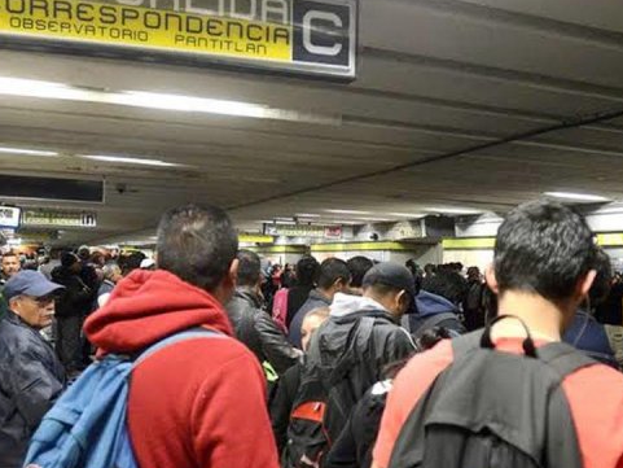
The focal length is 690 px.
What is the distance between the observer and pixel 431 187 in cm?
1245

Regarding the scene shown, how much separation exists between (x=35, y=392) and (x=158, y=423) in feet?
5.88

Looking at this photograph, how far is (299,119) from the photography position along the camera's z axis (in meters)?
6.89

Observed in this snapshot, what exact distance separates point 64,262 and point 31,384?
15.1 ft

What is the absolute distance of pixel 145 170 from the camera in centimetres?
1087

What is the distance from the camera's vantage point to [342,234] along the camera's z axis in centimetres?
2587

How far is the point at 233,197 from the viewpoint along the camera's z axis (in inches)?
605

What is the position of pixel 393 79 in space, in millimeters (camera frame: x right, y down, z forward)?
(644, -1210, 5448)

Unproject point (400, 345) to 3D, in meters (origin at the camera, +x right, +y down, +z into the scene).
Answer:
(0.38, 0.47, 2.88)

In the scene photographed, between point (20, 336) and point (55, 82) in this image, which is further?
point (55, 82)

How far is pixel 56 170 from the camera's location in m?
11.2

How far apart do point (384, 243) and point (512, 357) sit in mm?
22426

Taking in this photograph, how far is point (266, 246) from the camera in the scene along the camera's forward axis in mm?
33964

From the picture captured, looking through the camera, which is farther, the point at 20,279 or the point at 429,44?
the point at 429,44

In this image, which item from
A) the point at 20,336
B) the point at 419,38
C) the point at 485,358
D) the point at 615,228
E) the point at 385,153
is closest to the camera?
the point at 485,358

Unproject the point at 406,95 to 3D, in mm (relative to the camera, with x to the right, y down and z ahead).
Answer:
(815, -1189, 5943)

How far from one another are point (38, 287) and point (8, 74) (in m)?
3.01

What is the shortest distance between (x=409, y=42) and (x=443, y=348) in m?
3.59

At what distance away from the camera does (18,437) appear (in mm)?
3011

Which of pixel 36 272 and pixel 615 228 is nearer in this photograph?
pixel 36 272

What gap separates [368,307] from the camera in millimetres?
3042

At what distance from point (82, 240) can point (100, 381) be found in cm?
4310

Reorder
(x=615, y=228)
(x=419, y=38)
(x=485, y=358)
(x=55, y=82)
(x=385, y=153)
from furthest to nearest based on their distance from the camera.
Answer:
(x=615, y=228), (x=385, y=153), (x=55, y=82), (x=419, y=38), (x=485, y=358)
